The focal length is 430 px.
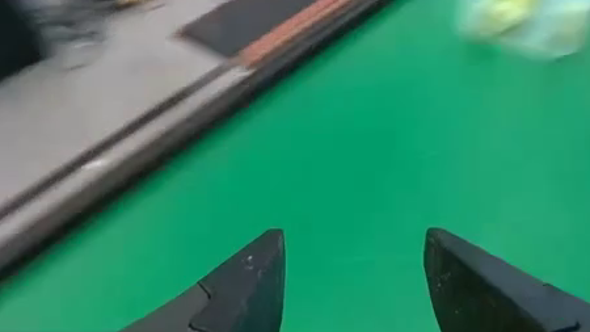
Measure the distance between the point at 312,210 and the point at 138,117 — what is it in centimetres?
163.2

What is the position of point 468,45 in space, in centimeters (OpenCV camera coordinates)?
(19.5, -13.5, 47.0)

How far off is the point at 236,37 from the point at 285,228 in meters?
1.934

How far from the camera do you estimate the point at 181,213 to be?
35.9 centimetres

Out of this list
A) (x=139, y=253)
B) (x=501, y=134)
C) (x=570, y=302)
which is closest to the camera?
(x=570, y=302)

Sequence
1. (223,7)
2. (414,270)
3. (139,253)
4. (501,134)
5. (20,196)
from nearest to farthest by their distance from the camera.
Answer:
1. (414,270)
2. (139,253)
3. (501,134)
4. (20,196)
5. (223,7)

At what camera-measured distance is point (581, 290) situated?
272 mm

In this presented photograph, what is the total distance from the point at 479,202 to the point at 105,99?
190.3 centimetres

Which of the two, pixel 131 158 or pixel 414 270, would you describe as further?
pixel 131 158

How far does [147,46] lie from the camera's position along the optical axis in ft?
7.132

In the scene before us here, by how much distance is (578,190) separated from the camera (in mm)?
325

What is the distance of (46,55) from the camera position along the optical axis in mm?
2203

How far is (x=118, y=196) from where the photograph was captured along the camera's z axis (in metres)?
0.376

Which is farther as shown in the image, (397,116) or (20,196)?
(20,196)

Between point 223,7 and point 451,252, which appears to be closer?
point 451,252

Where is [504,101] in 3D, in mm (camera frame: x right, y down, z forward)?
(203, -62, 404)

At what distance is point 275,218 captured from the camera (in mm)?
343

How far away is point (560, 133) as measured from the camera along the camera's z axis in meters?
0.368

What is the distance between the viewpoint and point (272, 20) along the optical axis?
2191 millimetres

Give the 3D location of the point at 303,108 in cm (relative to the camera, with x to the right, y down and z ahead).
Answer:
(0.9, -5.8, 43.0)

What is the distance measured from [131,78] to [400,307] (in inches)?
78.05

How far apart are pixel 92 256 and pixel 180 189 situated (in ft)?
0.284
